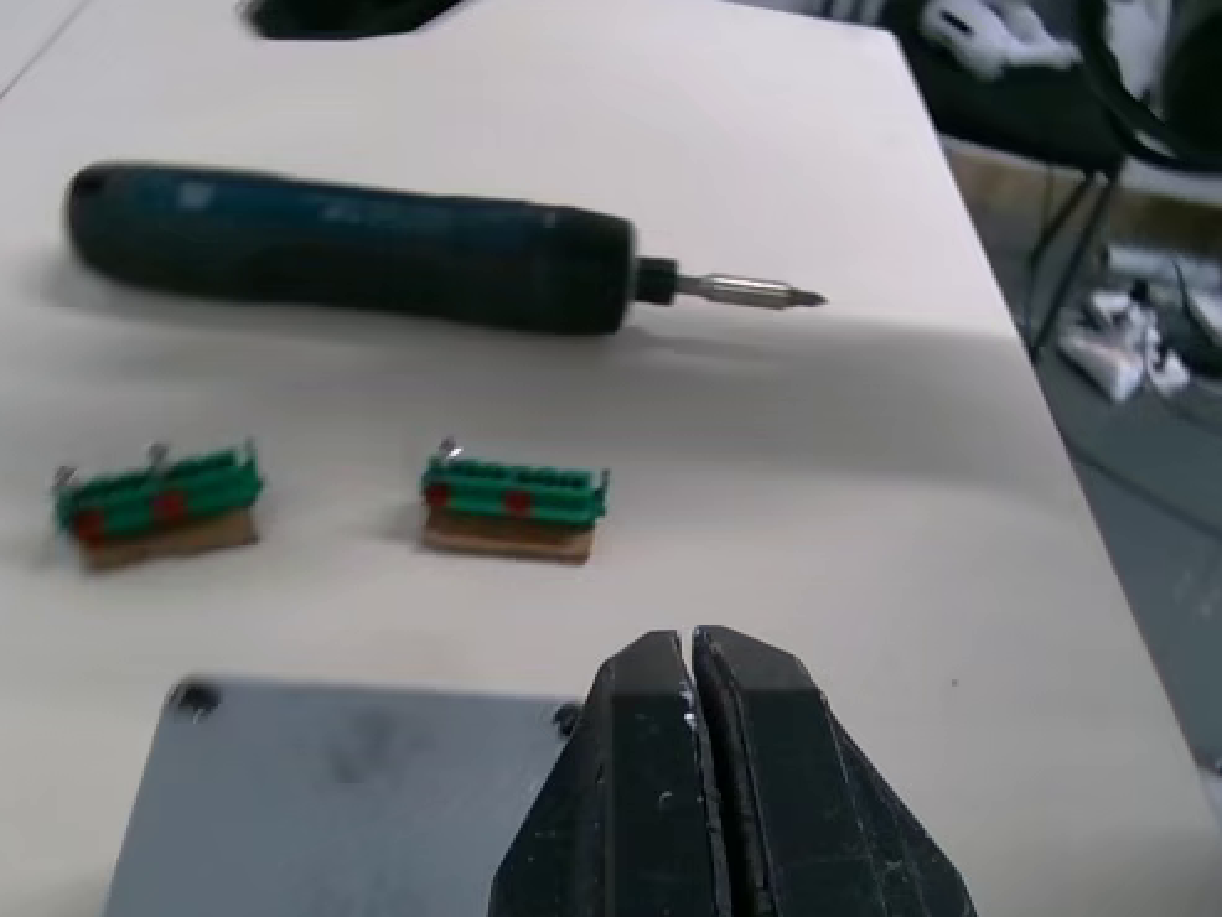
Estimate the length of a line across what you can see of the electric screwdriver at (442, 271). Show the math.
Physical size ≈ 3.7 cm
Opposite edges: (438, 316), (450, 198)
Apparent size = √((450 - 438)² + (316 - 198)²) = 119 px
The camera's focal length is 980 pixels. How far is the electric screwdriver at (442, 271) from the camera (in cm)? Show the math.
Distance = focal length × physical size / apparent size = 980 × 3.7 / 119 = 30.5 cm
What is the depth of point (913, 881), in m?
0.06
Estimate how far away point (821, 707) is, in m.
0.07
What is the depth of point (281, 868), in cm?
13.5
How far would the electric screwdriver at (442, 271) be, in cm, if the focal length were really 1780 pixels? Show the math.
Distance = focal length × physical size / apparent size = 1780 × 3.7 / 119 = 55.3 cm
